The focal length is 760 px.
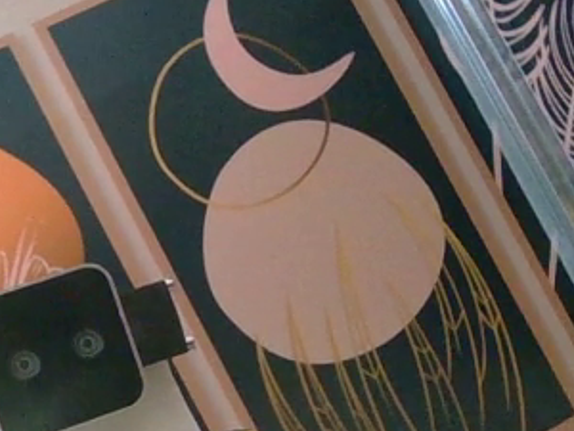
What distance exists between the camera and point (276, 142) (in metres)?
0.81

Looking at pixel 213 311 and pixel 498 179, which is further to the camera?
pixel 498 179

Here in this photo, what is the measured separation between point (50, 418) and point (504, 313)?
0.70 meters

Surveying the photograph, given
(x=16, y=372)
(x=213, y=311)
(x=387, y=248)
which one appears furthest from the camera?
(x=387, y=248)

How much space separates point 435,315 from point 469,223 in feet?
0.35

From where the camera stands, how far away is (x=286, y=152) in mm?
809

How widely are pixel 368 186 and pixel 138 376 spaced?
640 mm

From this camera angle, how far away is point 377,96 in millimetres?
845

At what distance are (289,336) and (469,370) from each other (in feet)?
0.64

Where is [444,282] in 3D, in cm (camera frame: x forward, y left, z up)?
(82.3, -16.3, -7.2)

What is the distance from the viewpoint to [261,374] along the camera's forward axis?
0.76m

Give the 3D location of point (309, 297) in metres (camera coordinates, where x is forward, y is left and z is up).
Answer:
(0.786, -0.022, -0.085)

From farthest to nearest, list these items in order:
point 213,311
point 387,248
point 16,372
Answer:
point 387,248 → point 213,311 → point 16,372

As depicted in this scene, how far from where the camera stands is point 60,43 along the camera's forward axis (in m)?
0.77

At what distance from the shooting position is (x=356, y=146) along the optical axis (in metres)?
0.83

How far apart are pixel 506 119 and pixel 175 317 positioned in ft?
2.30

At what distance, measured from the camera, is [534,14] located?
0.80 meters

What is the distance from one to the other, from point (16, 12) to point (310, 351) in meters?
0.46

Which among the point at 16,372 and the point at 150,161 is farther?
the point at 150,161

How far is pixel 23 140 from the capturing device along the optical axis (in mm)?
740

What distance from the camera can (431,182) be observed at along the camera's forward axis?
2.759 feet

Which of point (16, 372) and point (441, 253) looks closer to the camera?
point (16, 372)

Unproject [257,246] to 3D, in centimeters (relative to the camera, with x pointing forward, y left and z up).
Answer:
(78.3, 3.1, -3.2)
